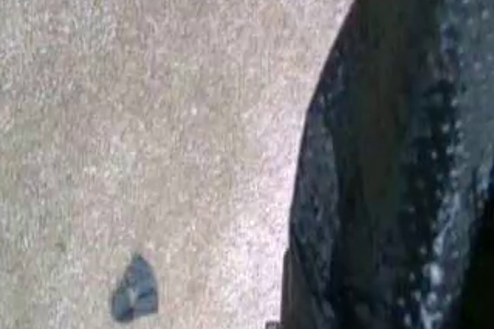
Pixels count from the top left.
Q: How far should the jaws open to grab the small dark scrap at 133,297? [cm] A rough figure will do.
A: The small dark scrap at 133,297: about 4 cm.
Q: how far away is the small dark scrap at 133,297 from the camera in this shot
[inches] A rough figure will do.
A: The small dark scrap at 133,297 sits about 17 in away.
